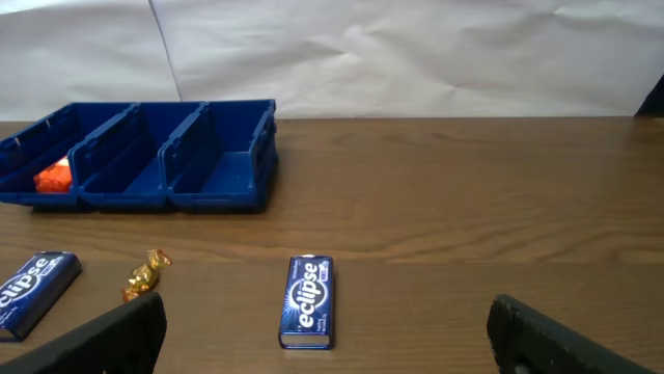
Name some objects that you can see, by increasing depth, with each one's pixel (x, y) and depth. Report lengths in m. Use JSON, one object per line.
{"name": "blue eclipse mint tin", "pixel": [306, 322], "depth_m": 0.252}
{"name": "blue eclipse mint tin", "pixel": [25, 298], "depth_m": 0.275}
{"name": "gold wrapped candy", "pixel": [144, 277], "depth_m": 0.306}
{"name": "orange wrapped snack", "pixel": [57, 178], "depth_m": 0.392}
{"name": "blue plastic bin", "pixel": [27, 153], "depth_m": 0.405}
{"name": "blue plastic bin", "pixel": [117, 165], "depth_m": 0.421}
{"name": "blue plastic bin", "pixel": [223, 155], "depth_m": 0.503}

